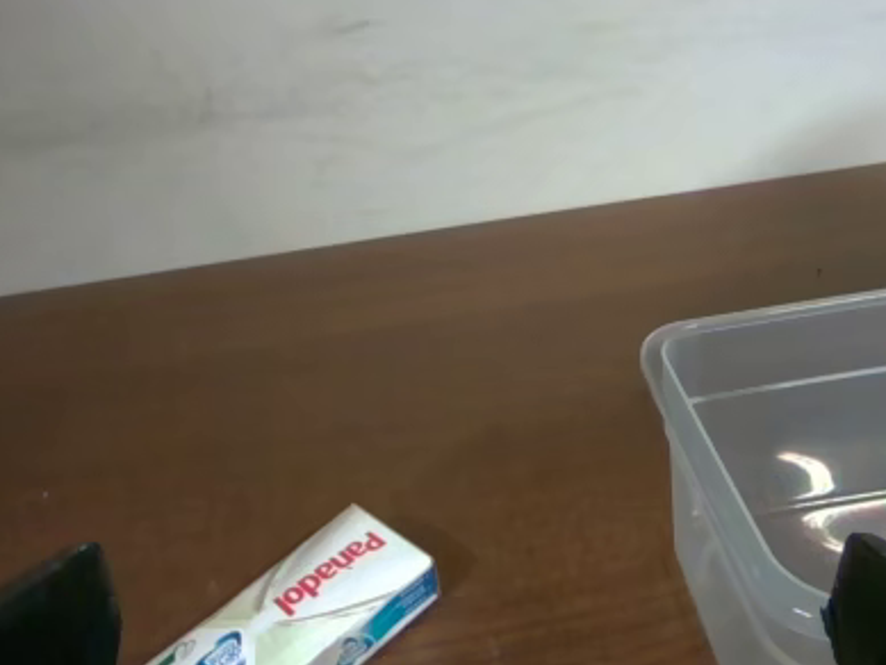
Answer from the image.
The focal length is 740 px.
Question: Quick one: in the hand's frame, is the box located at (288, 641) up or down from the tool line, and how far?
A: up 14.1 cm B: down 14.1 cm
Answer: B

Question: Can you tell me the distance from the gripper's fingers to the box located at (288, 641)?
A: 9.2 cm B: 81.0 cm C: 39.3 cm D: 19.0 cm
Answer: D

